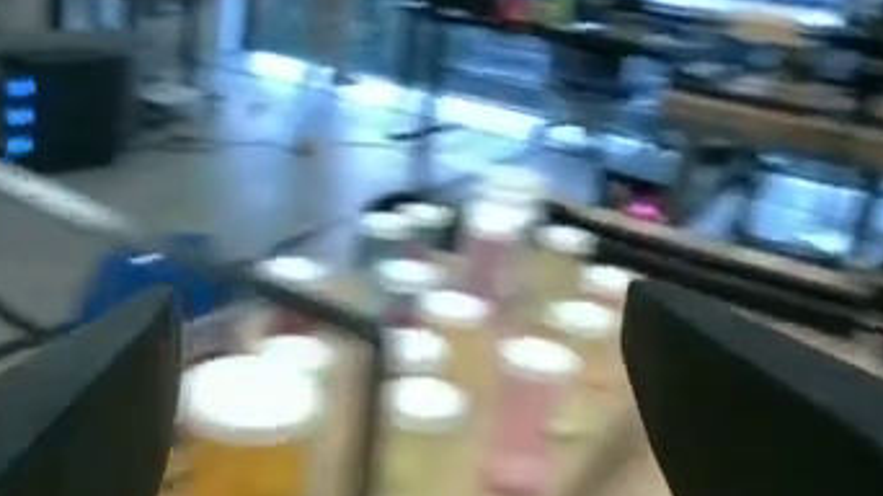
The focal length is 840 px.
### For a straight-on approach to the orange bottle at 243,474, what lateral and vertical repositioning does the gripper need first?
1: 3.7 cm to the left, 12.4 cm down
2: 3.7 cm to the right, 12.4 cm down
3: 3.7 cm to the left, 12.4 cm up
4: 3.7 cm to the right, 12.4 cm up
1

### What forward distance along the approach axis separates the fingertips from the orange bottle at 243,474?
1: 54.3 cm
2: 20.0 cm
3: 32.9 cm
4: 12.1 cm
4

